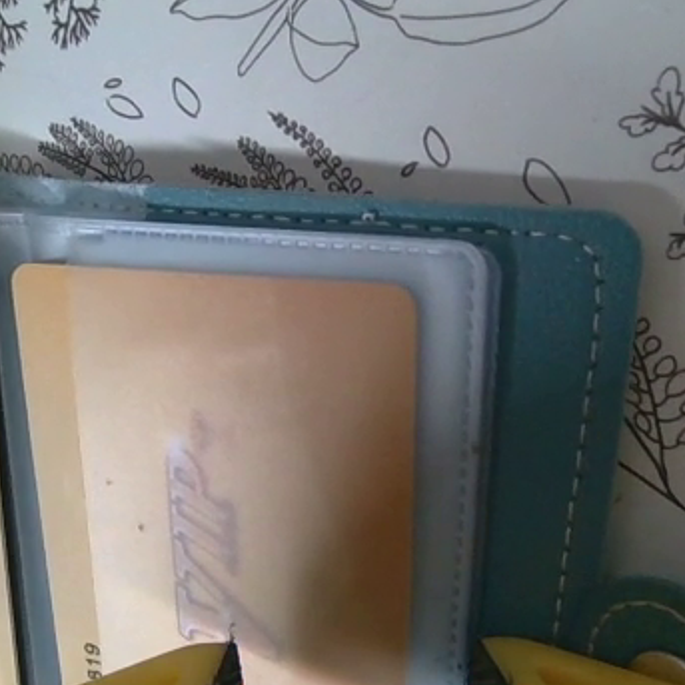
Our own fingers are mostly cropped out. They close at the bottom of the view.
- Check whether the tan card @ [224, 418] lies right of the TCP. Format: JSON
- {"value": false}
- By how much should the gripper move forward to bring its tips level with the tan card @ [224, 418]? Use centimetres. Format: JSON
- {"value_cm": 1.4}
